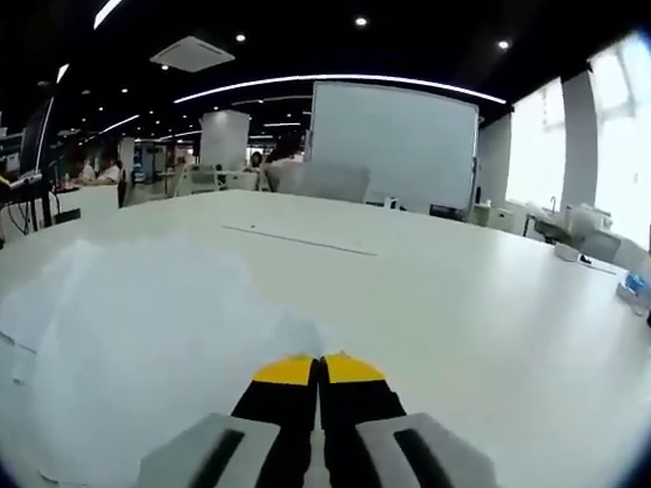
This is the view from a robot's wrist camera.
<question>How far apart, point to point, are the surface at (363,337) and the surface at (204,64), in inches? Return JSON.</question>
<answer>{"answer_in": 156.6}</answer>
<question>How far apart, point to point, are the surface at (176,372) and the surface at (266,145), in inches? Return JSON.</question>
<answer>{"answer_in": 224.8}</answer>
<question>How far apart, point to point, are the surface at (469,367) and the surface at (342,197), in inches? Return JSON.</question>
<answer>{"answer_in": 37.9}</answer>
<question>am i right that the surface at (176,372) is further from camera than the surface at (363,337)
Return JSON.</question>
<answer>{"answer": false}</answer>
